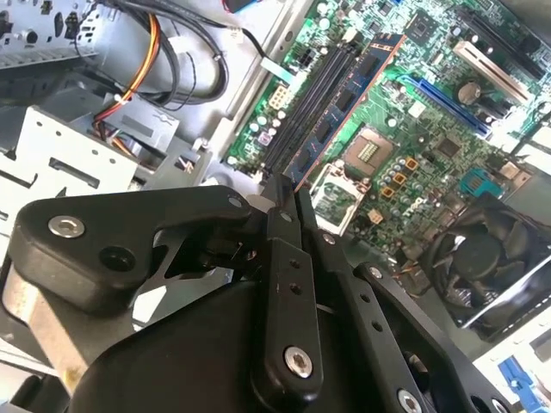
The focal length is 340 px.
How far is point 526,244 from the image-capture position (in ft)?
0.82

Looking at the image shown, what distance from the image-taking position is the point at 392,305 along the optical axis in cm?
10.3

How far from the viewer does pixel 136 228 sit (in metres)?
0.08

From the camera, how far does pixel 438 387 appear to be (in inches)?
3.25

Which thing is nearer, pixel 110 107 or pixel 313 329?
pixel 313 329

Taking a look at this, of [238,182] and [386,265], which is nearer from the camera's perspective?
[238,182]

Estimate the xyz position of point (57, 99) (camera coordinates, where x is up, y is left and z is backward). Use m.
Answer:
(0.078, 0.160, -0.247)

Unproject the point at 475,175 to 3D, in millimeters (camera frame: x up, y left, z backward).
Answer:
(32, -206, -346)

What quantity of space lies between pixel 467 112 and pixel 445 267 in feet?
0.48

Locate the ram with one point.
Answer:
(347, 106)

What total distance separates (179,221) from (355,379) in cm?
5.6

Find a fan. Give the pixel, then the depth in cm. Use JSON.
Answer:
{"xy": [483, 258], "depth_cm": 27.9}

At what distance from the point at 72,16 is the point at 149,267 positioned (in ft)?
0.88

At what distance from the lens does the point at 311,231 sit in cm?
12.4

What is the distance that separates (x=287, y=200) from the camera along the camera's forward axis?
0.458 feet

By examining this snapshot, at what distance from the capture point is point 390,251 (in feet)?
1.31

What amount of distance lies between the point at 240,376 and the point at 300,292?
0.082 feet

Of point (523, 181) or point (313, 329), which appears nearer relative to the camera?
point (313, 329)

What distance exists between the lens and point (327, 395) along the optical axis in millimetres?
66
